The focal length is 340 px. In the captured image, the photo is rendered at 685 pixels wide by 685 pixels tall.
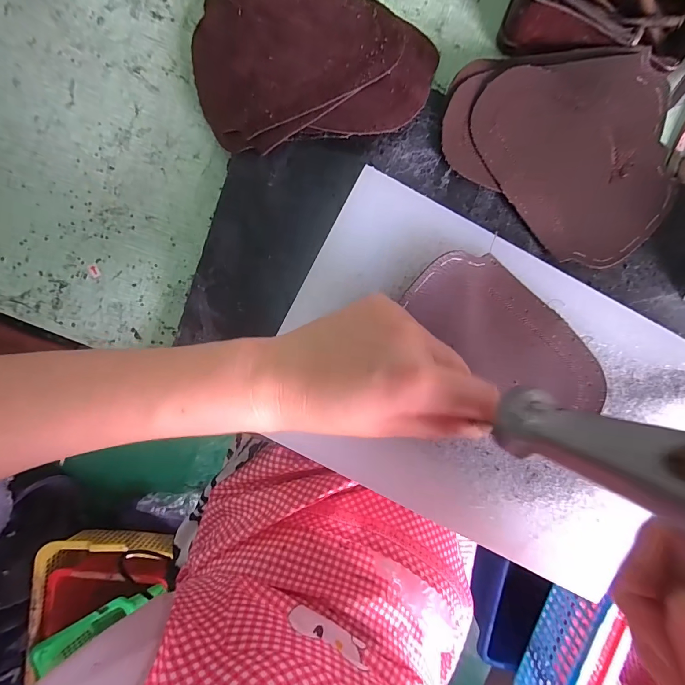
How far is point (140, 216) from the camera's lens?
0.285 metres

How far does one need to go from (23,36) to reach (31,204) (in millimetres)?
129

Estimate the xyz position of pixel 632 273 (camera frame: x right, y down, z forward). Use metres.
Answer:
(0.225, -0.054, 0.264)

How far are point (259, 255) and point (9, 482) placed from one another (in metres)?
1.152

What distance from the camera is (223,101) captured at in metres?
0.249

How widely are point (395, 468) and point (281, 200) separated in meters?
0.216

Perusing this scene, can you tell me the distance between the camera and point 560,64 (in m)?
0.246

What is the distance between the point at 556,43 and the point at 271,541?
473mm

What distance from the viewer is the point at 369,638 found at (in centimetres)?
28.3

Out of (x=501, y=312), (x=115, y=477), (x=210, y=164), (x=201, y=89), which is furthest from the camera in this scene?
(x=115, y=477)

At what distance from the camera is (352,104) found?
0.790ft

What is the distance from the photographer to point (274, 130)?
0.798 feet

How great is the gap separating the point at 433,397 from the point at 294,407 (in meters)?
0.068

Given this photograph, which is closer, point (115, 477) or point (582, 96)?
point (582, 96)

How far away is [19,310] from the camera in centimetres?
29.0

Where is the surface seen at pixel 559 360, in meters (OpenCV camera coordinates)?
(0.150, 0.013, 0.236)

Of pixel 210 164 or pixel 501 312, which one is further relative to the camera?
pixel 210 164

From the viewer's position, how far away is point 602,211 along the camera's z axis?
9.88 inches

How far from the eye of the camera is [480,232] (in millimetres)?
233

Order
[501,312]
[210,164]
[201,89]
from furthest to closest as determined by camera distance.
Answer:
[210,164] > [201,89] > [501,312]

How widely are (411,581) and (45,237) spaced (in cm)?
42.7

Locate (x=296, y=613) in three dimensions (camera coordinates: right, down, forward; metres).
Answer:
(-0.037, 0.216, 0.274)
